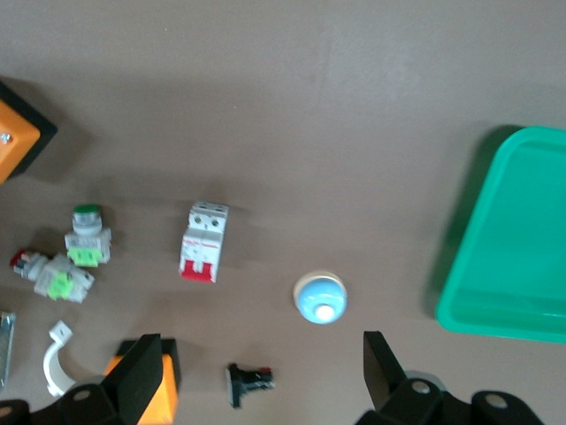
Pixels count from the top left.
which nearer point (x=542, y=286) or point (x=363, y=185) ... point (x=363, y=185)
line length point (x=284, y=297) to point (x=363, y=185) (cm) ... 17.5
camera-to-point (x=325, y=366) distance (cm) ... 48.9
point (x=490, y=14) depth (cm) ... 33.6
point (x=284, y=297) z-depth (cm) ... 44.2
point (x=57, y=154) depth estimate (cm) ... 36.1
point (x=38, y=37) depth from viewpoint (cm) ... 32.1
